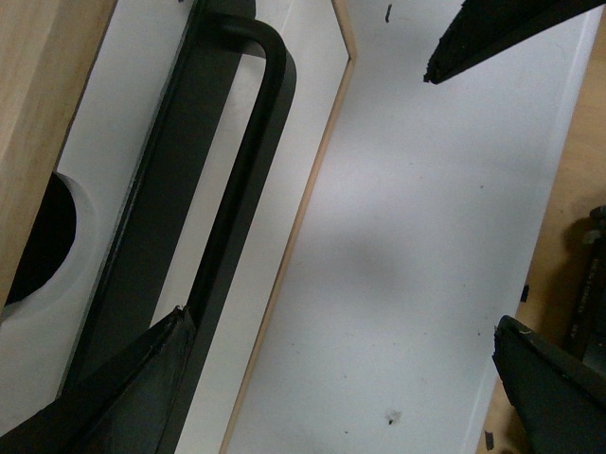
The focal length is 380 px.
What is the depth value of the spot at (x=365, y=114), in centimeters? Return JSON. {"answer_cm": 28.1}
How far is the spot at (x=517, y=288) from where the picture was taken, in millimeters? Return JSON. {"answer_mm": 240}
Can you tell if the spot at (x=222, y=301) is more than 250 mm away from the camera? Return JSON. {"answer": false}
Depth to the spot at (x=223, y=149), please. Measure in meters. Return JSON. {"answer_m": 0.155}
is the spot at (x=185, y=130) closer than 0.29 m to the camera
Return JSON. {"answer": true}
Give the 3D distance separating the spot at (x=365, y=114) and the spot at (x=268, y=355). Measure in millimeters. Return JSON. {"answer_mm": 192}
